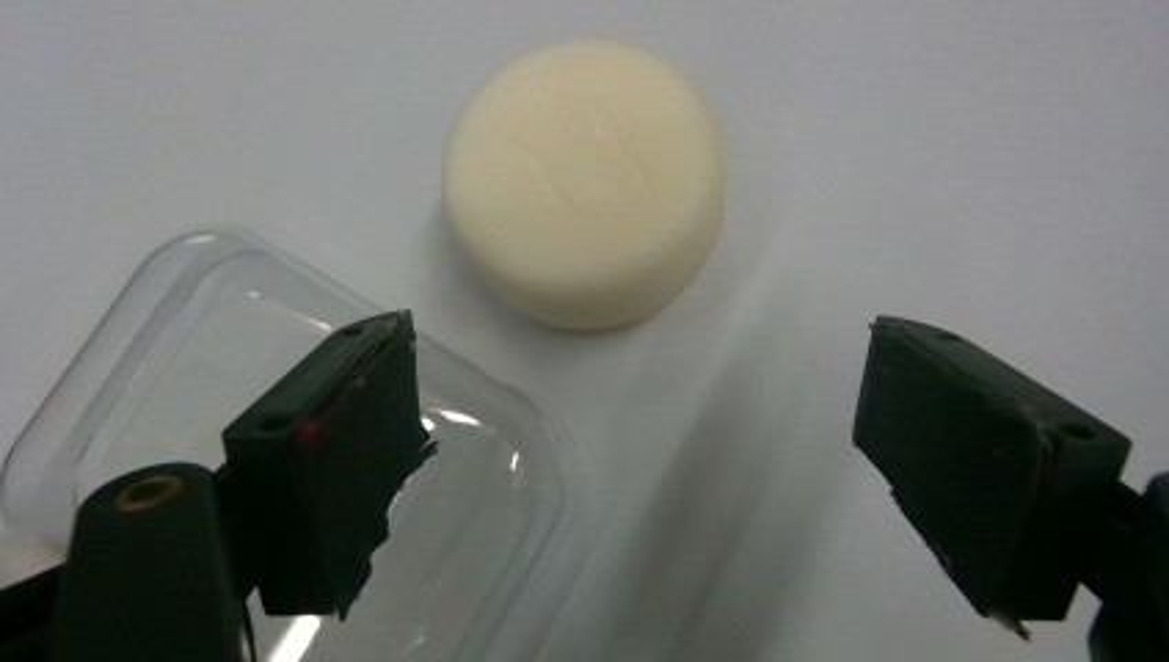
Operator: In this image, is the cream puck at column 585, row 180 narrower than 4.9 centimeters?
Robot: No.
